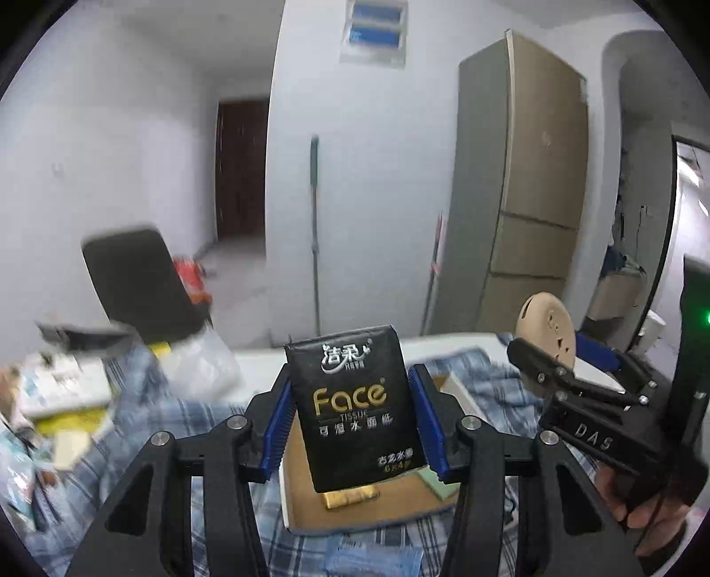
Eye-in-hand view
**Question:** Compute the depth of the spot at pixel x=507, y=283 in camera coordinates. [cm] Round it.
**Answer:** around 103 cm

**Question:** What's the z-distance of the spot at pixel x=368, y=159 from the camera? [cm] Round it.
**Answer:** around 121 cm

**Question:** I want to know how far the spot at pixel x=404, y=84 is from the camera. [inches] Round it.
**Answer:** around 41 in

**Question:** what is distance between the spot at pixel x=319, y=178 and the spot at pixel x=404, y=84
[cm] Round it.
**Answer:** around 68 cm

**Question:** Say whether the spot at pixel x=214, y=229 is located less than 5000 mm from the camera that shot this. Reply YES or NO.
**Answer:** YES

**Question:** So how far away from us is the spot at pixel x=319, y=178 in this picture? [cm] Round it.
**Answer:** around 122 cm

